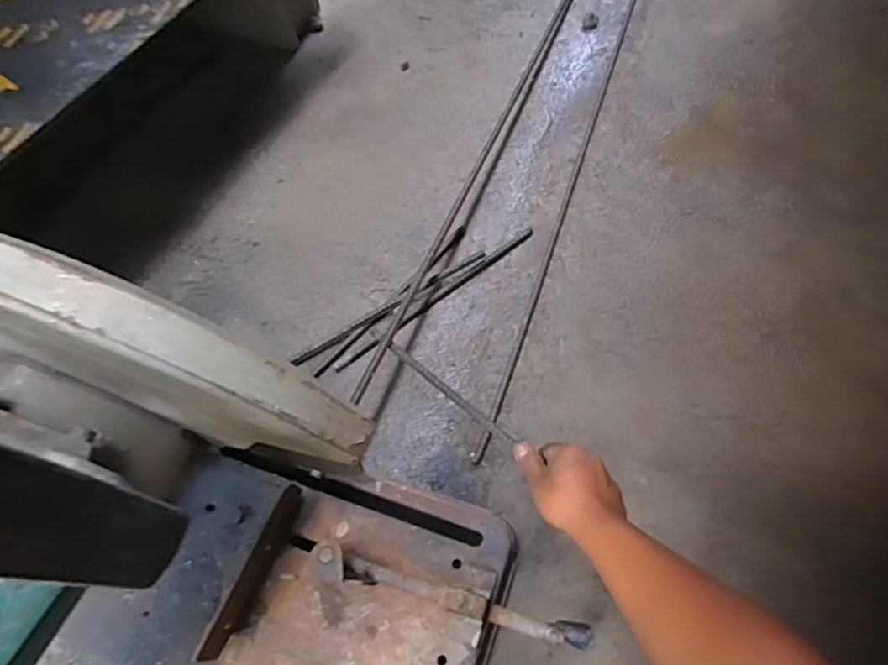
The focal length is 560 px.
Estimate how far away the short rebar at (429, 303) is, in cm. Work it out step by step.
Endpoints: (334, 368), (532, 229)
Physical size: about 36.1 cm
Apparent size = sqrt((532 - 334)^2 + (368 - 229)^2) = 242 px
Distance from the camera = focal length * physical size / apparent size = 560 * 36.1 / 242 = 83.5 cm
